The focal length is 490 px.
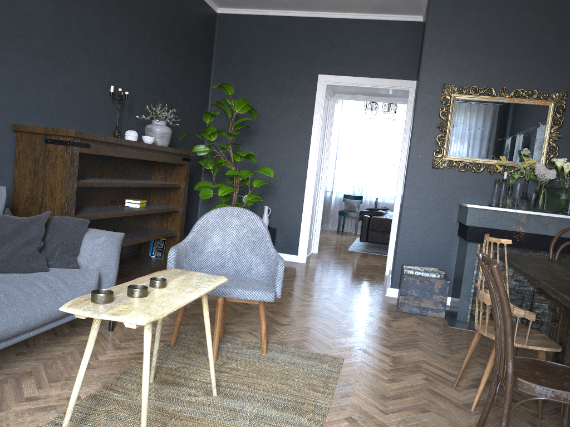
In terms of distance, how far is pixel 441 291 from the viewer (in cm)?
408

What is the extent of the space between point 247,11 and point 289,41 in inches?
25.9

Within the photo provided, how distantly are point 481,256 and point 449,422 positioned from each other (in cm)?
81

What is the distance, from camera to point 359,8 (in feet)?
18.3

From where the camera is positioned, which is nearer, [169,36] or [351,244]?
[169,36]

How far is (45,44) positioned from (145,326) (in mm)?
2575

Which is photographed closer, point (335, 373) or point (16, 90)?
point (335, 373)

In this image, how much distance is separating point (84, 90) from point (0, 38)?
859 millimetres

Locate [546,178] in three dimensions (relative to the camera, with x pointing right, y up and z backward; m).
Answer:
(2.15, 0.36, -4.06)

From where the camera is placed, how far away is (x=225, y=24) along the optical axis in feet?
20.1

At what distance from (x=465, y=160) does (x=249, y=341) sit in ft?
8.88

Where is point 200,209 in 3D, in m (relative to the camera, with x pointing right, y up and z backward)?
(-1.09, 0.16, -6.35)

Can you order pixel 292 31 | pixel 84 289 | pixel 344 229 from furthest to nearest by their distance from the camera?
pixel 344 229
pixel 292 31
pixel 84 289

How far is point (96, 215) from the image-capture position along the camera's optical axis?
3.51 m

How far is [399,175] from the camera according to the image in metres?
5.75

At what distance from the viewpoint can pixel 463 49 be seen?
4.47 meters

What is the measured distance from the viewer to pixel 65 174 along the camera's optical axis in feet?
10.2

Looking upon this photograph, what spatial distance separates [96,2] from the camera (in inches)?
150

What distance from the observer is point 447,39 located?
4.50 metres

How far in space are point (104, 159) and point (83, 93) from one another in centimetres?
57

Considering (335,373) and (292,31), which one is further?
(292,31)

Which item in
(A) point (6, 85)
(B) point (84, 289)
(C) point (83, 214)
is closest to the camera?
(B) point (84, 289)

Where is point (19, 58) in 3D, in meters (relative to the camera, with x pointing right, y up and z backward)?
(-1.69, 1.04, -3.14)
